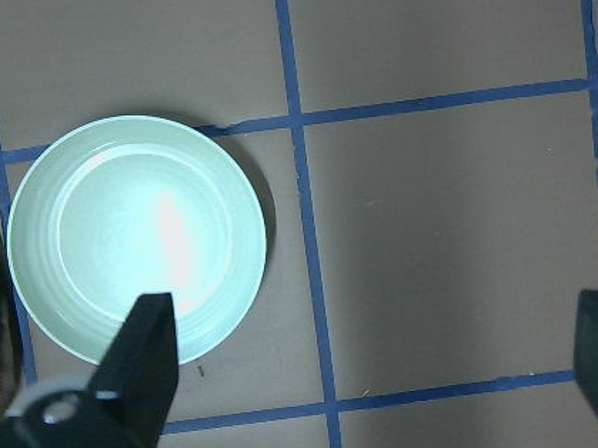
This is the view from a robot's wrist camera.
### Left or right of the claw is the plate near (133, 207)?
left

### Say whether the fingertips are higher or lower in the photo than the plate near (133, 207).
lower

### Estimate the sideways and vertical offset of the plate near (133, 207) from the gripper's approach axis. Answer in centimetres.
17.0 to the left; 8.5 down

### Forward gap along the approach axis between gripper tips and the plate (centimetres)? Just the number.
34.8

